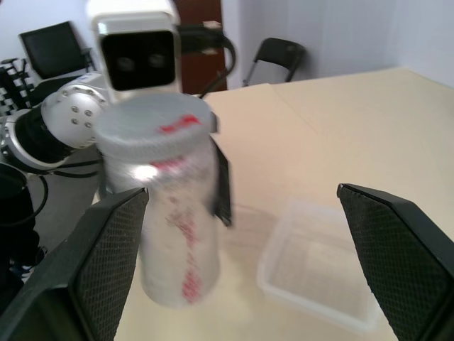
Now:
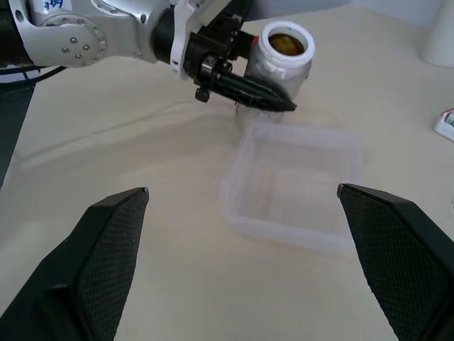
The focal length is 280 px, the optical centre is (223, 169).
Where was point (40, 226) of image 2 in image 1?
hidden
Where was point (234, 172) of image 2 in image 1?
[273, 242]
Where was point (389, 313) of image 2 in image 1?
on the gripper
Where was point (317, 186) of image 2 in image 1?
[347, 265]
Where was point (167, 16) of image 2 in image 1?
moved
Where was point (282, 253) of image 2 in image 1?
[308, 328]
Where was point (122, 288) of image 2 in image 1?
on the gripper
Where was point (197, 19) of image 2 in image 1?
moved
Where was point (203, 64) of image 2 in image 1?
moved
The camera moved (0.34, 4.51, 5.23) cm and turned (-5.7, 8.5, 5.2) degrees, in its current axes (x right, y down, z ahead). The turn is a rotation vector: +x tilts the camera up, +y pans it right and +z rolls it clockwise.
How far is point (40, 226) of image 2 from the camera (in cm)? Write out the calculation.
Match in image 1: hidden, so can't triangulate
Depth ≈ 24.6 cm
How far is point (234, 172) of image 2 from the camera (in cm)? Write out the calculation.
Match in image 1: (273, 242)
Lens distortion: small
With the camera's turn undone = (273, 242) rotated by (5.7, -8.5, -5.2) degrees = (235, 209)
Disparity in y = 209 − 172 = 37 px
Pixels from centre = 209 − 169 = 40 px
Depth = (focal length × move down − pixels from centre × move ahead) ÷ disparity = (280 × 4.51 − 40 × 5.23) ÷ 37 = (1262.8 − 209.2) ÷ 37 = 1053.6 ÷ 37 = 28.5 cm
